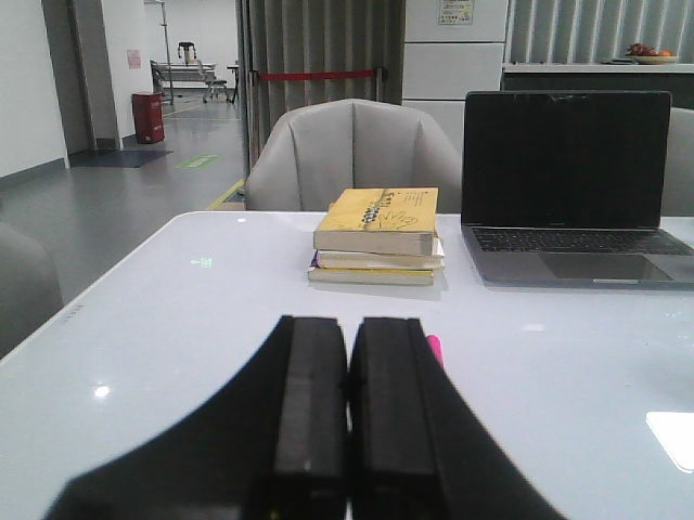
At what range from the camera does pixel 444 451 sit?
0.242 feet

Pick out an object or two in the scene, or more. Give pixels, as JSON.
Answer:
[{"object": "magenta marker", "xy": [434, 346]}]

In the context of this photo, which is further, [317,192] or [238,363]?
[317,192]

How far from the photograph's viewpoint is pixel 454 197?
111.2 cm

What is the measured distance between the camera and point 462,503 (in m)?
0.064

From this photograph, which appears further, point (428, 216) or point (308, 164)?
point (308, 164)

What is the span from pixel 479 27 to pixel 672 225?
8.384 feet

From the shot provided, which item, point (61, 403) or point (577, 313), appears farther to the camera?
point (577, 313)

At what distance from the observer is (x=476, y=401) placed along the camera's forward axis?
431 mm

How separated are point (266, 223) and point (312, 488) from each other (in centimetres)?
81.7

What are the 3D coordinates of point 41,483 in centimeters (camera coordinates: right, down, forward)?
(-19.9, 16.1, 34.8)

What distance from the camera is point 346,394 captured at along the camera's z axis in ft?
0.295

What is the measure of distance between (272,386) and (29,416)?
41.6 centimetres

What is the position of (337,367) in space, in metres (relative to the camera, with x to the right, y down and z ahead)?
(-0.002, 0.024, 0.096)

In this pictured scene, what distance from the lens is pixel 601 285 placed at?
0.639 meters

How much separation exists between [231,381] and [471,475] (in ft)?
0.132

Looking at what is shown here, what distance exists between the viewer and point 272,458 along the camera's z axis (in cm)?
7.1

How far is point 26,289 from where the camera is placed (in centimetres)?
72.9
